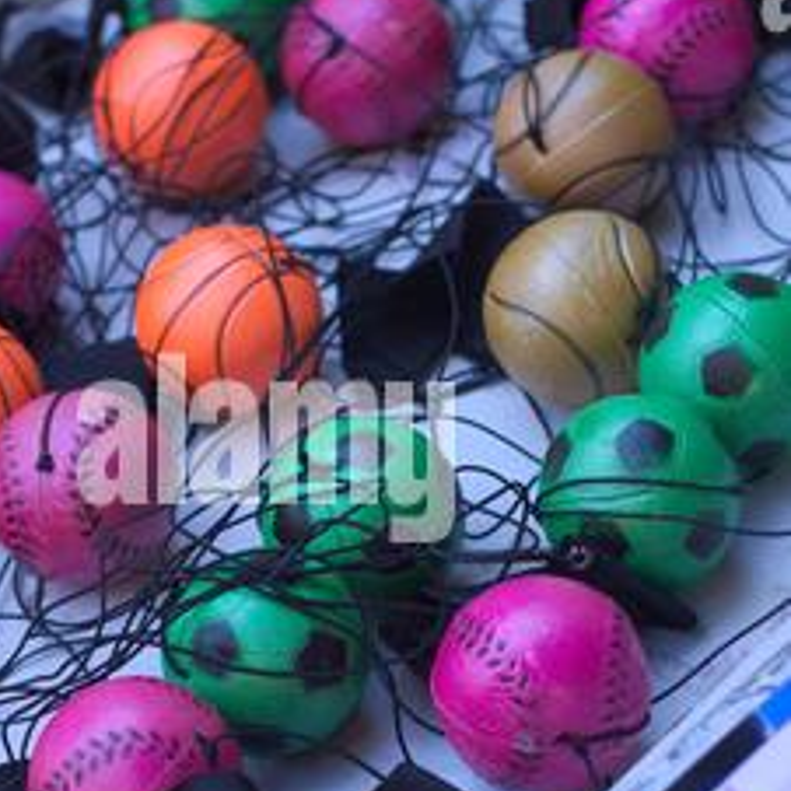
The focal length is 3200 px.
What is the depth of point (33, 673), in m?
0.987
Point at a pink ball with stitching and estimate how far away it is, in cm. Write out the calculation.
Position in the image: (544, 687)
Endpoints: (477, 600), (614, 778)
Apparent size = sqrt((614 - 477)^2 + (778 - 600)^2) = 225 px
Actual size: about 6.2 cm
Depth = focal length * actual size / apparent size = 3200 * 6.2 / 225 = 88.2 cm
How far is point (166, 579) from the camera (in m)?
0.985
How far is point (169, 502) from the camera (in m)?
0.989
